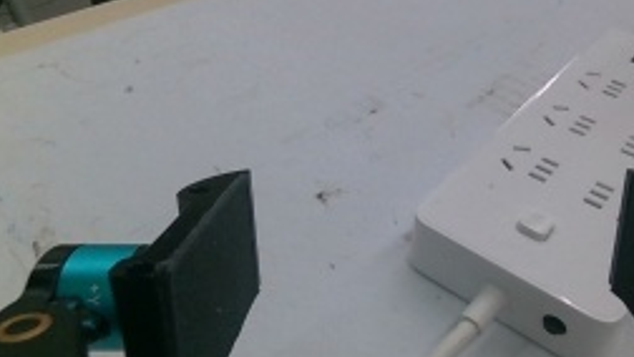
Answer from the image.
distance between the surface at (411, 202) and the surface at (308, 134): 76 mm
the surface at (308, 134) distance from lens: 306 mm
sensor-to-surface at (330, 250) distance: 242 mm
